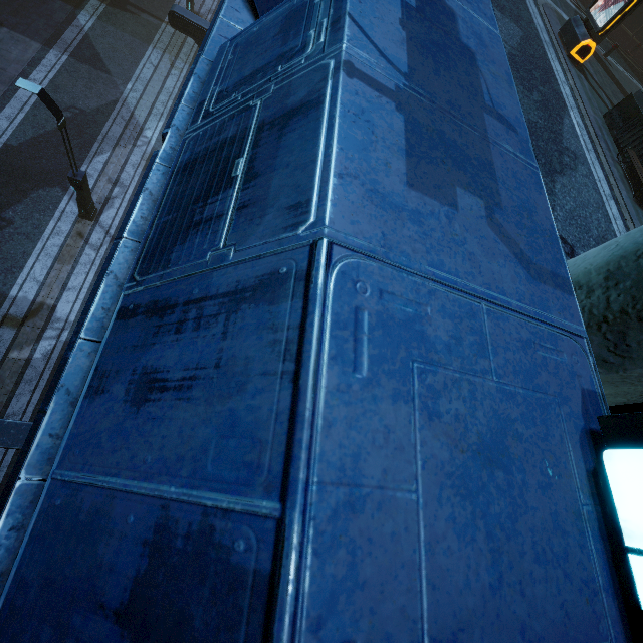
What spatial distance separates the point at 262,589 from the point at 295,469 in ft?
0.67

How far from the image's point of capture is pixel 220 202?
1.23m

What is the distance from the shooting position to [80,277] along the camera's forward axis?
13344 mm

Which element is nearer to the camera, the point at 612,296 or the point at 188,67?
the point at 612,296

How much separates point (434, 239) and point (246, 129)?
3.09 ft

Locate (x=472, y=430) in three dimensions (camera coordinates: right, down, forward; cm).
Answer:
(41, 29, 86)

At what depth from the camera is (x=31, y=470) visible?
1073mm

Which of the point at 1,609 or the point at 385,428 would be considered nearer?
the point at 385,428

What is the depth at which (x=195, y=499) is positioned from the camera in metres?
0.72

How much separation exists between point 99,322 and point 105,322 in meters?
0.02

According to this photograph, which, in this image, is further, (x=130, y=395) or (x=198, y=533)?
(x=130, y=395)

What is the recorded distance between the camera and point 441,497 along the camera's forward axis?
75cm

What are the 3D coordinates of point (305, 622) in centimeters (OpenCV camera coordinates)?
(-3, 51, 55)

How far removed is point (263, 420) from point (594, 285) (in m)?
1.95

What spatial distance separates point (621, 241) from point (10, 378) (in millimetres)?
15911

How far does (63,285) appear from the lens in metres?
13.0

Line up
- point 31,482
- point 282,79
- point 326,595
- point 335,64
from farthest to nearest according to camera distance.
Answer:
point 282,79 > point 335,64 > point 31,482 > point 326,595

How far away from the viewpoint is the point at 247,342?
85 cm

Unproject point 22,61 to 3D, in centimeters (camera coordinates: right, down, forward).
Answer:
(-1446, -1257, 1555)

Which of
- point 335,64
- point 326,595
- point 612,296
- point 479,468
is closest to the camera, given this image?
point 326,595

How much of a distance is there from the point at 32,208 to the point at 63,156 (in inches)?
125

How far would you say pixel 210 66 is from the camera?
6.90ft

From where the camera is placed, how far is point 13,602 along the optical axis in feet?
2.81
